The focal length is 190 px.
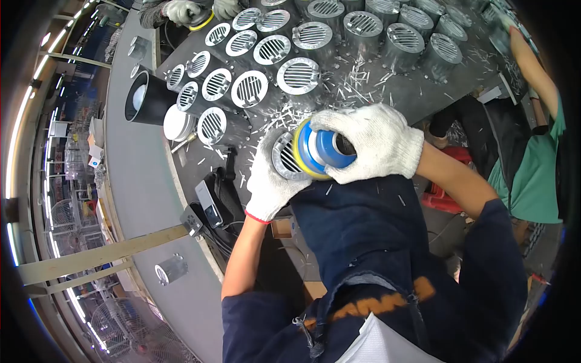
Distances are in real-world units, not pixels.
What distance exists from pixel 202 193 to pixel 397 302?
50.8 centimetres

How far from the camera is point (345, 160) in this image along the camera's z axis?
0.804 ft

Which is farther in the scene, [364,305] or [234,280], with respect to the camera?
[234,280]

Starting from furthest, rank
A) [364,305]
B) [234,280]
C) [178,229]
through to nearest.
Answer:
[178,229] → [234,280] → [364,305]

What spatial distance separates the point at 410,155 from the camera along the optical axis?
0.207 m

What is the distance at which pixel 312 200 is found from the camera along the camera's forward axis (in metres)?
0.585

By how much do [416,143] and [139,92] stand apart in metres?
0.822

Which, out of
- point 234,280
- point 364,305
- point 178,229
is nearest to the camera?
point 364,305

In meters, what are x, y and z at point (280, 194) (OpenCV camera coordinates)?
(-0.014, 0.031, 0.347)

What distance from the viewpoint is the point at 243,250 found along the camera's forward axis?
0.354 meters

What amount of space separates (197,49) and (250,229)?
73.3cm

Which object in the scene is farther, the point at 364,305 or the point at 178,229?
the point at 178,229

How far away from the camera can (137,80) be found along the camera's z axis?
434mm

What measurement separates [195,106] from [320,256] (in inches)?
21.86

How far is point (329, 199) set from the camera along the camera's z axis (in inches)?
21.79

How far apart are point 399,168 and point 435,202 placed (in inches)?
39.61

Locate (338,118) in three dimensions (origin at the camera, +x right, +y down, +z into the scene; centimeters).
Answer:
(6.3, -7.3, 21.7)

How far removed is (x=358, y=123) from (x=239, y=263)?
0.337 m

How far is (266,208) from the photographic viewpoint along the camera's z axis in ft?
1.173

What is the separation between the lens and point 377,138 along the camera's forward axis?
0.694 ft

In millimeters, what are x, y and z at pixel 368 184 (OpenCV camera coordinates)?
(239, 19, 514)

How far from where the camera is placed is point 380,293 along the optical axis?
0.239 metres
